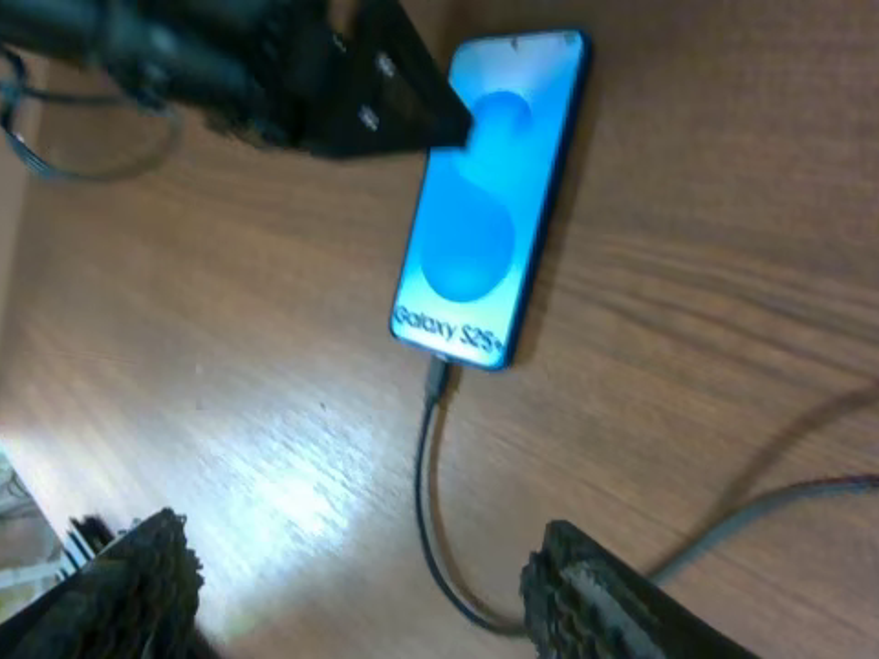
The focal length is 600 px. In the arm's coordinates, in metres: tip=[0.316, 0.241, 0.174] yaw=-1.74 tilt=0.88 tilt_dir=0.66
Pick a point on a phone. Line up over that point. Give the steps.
Phone: at (515, 74)
Spot straight below the gripper: (681, 460)
Offset right in the picture ≈ -0.061 m
Offset up in the picture ≈ 0.178 m
Picture right, in the arm's axes = (cos(yaw), sin(yaw)) = (cos(-1.74), sin(-1.74)) = (-0.168, -0.986)
Picture up, in the arm's axes = (-sin(yaw), cos(yaw)) = (0.986, -0.168)
Move = offset right · picture right + offset up · picture up = -0.061 · (-0.168, -0.986) + 0.178 · (0.986, -0.168) = (0.186, 0.030) m
New position = tip + move = (0.316, 0.241) + (0.186, 0.030) = (0.502, 0.271) m
Distance to move = √(0.186² + 0.030²) = 0.188 m
Lined up before moving (within 0.02 m)? 0.188 ≥ 0.02, so no
